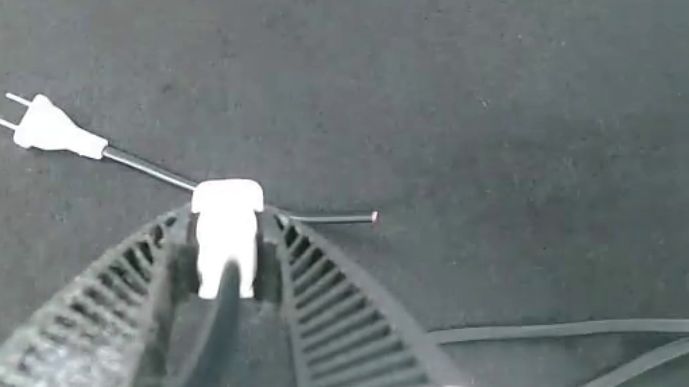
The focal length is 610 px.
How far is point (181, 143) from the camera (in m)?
0.268
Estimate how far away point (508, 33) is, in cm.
26.1
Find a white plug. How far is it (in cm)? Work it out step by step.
Position in the image: (45, 128)
Opposite edges: (38, 147), (63, 112)
Size in pixels = √((63 − 38)² + (147 − 112)²) = 43 px
Actual size ≈ 2.0 cm
Depth = focal length × actual size ÷ size in pixels = 610 × 2.0 ÷ 43 = 28.4 cm
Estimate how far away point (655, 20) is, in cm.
25.3
